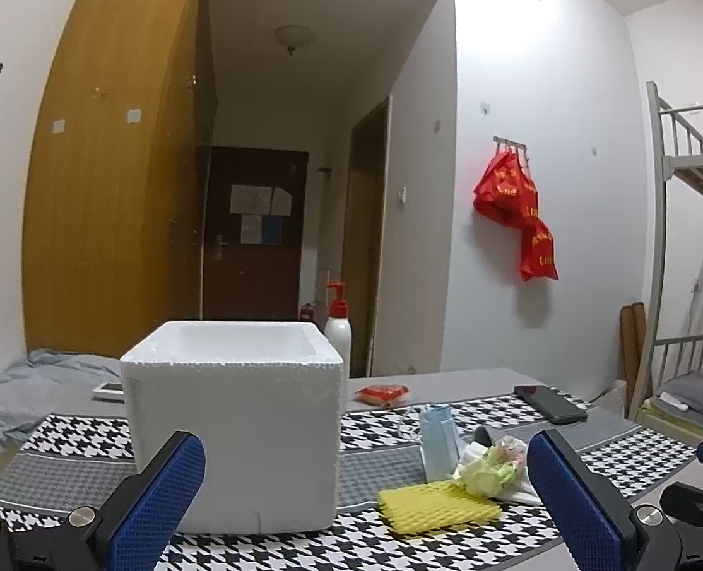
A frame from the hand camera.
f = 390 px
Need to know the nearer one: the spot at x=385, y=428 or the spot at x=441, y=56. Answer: the spot at x=385, y=428
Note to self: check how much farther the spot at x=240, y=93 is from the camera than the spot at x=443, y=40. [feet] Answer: 6.4 ft
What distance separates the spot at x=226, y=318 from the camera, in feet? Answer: 13.0 ft
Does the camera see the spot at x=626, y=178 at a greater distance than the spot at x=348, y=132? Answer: no
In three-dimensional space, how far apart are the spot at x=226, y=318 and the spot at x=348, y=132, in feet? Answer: 7.4 ft
